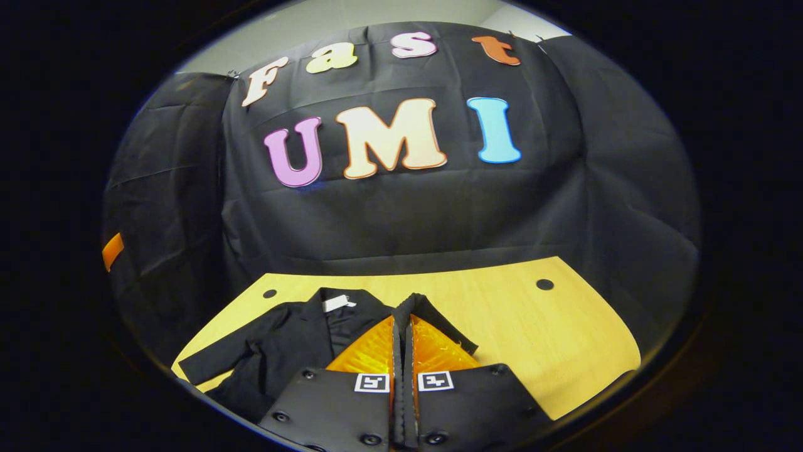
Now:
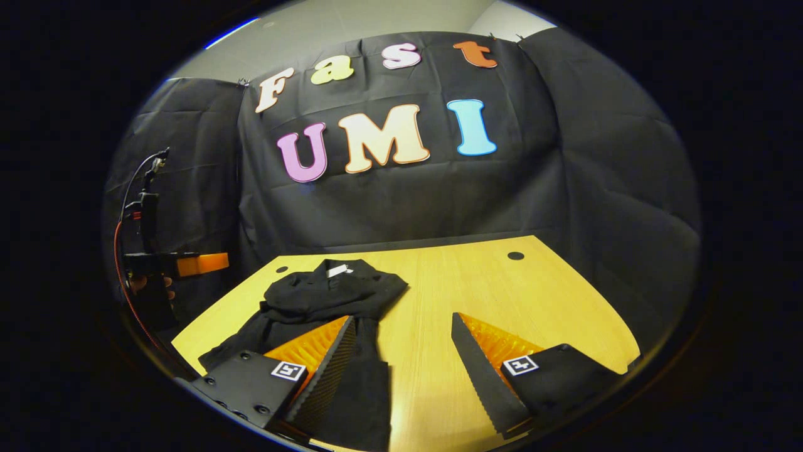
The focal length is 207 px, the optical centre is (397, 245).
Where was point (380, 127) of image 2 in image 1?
[387, 123]
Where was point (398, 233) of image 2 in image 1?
[404, 249]
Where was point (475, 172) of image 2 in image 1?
[497, 182]
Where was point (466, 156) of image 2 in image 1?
[488, 164]
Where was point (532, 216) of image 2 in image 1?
[551, 232]
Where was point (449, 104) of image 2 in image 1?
[470, 101]
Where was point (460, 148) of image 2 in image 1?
[482, 154]
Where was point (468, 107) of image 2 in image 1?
[492, 106]
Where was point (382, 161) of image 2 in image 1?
[390, 165]
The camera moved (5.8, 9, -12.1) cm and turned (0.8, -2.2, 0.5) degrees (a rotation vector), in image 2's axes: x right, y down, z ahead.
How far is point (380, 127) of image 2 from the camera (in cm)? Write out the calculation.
Same point in image 1: (387, 123)
Lens distortion: too large to triangulate
Estimated depth: about 73.6 cm
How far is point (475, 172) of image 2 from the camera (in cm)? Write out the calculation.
Same point in image 1: (497, 182)
Lens distortion: too large to triangulate
Estimated depth: about 76.0 cm
